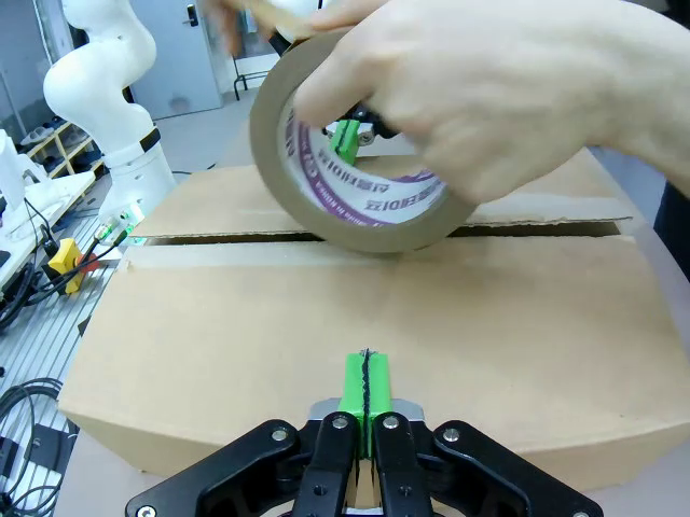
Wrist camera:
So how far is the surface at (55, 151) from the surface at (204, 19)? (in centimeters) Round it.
Roughly 181 centimeters.
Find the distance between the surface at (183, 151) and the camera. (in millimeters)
The surface at (183, 151) sits about 2897 millimeters away.
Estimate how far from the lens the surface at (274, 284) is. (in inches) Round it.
Around 8 inches.
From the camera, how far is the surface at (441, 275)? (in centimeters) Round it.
The depth is 20 centimeters.
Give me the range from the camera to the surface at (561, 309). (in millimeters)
The camera is 172 millimeters from the surface at (561, 309).
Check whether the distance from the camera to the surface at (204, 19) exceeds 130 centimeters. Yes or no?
Yes.
